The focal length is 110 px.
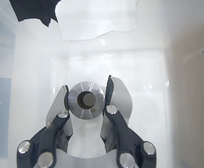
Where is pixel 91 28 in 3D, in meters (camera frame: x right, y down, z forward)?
(-0.011, -0.055, 0.107)

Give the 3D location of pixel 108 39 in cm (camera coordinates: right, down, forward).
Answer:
(0.8, -5.4, 13.3)

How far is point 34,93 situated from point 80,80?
66 mm

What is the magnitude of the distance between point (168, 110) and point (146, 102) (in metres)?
0.032

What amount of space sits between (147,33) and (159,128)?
122 millimetres

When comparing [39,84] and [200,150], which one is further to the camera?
[39,84]

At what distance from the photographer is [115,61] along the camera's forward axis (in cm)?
15.9

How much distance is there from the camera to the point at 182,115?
13.5 cm

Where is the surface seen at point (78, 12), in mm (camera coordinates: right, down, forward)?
(-19, -58, 86)

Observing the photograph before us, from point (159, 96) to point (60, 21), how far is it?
0.151m

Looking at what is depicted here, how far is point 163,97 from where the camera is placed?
0.508 feet

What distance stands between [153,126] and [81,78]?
0.395 feet

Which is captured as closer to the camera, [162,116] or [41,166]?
[41,166]

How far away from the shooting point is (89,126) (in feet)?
0.488

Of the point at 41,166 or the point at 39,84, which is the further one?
the point at 39,84

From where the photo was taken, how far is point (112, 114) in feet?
0.285

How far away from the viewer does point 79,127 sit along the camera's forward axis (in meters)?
0.148

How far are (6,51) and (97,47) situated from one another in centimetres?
10.4

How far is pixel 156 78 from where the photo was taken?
15.8 cm

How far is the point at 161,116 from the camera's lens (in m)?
0.152

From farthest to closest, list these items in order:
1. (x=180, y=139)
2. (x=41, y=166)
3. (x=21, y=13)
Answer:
(x=180, y=139) > (x=21, y=13) > (x=41, y=166)

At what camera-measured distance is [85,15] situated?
90 mm

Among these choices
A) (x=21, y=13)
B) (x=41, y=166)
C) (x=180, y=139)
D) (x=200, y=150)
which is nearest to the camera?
(x=41, y=166)
